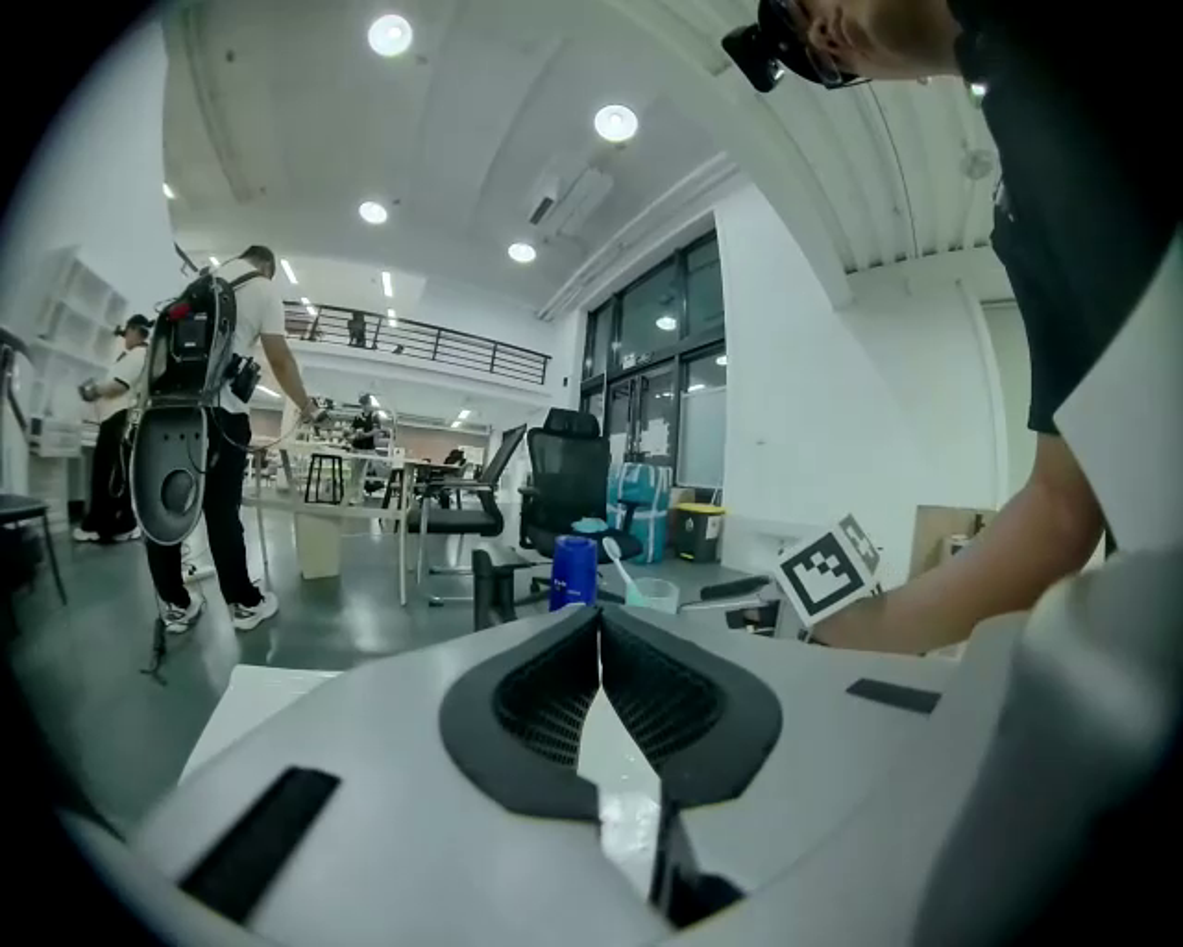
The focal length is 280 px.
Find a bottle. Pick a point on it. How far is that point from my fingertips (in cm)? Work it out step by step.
Where the fingertips would meet: at (612, 599), depth ~ 11.0 cm
Bottle: at (575, 570), depth ~ 30.5 cm
Ahead = object depth - fingertip depth = 30.5 - 11.0 = 19.5 cm
Right of the fingertips ~ -2.7 cm
Down from the fingertips ~ 5.9 cm
Distance = sqrt(ahead**2 + right**2 + down**2) = sqrt(19.5**2 + (-2.7)**2 + 5.9**2) = 20.6 cm
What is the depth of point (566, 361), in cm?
562.6
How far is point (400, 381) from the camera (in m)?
4.466
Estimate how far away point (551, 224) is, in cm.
383.8
